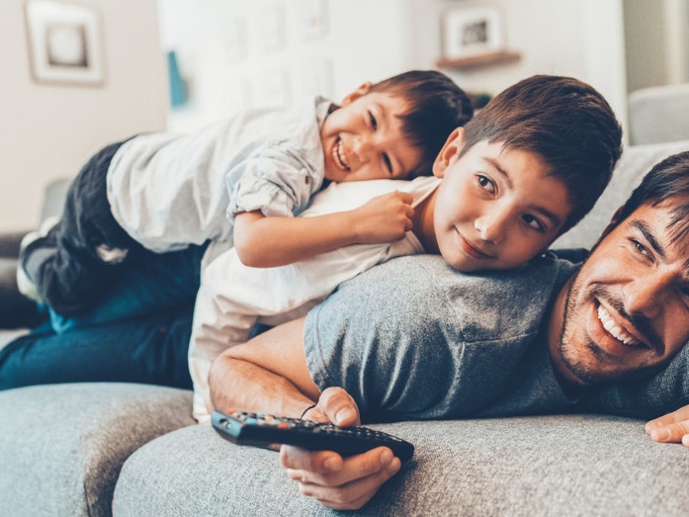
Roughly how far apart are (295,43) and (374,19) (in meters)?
0.78

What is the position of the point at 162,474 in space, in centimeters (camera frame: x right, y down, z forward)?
(-27, 32, 105)

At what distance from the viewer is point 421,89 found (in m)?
1.35

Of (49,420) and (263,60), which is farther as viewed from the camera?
(263,60)

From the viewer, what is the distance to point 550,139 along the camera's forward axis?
1029 millimetres

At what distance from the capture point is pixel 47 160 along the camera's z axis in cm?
409

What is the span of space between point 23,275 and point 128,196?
49 centimetres

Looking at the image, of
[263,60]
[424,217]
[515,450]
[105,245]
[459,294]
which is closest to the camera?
[515,450]

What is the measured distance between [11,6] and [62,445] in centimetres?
346

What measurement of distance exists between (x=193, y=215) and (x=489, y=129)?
63cm

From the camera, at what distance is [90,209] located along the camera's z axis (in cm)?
150

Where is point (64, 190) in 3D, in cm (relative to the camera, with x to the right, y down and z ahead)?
(-107, -26, 273)

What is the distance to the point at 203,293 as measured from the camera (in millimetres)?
1336

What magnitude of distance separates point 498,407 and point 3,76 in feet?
12.2

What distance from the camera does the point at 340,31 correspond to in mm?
4731

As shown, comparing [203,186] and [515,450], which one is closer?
[515,450]

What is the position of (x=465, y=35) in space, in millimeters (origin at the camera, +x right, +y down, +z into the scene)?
(764, -1415, 4492)

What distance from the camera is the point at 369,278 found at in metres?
1.07

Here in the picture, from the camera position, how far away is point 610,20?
3.90 meters

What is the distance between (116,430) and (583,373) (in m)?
0.78

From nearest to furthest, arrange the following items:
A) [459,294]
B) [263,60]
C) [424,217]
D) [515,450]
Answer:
1. [515,450]
2. [459,294]
3. [424,217]
4. [263,60]

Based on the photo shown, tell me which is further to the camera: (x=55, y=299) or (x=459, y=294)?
(x=55, y=299)

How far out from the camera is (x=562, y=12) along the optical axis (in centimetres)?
421
